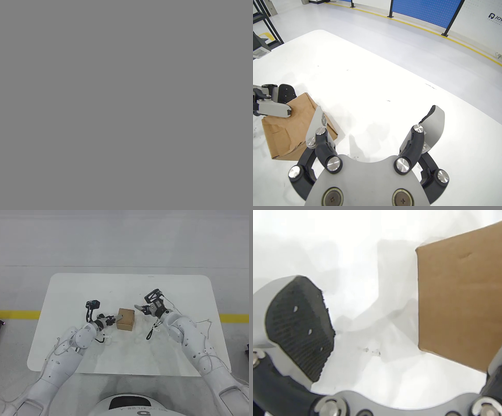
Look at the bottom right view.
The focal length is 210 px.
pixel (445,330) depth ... 5in
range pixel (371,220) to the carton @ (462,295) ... 3in
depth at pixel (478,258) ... 4in
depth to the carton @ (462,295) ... 5in
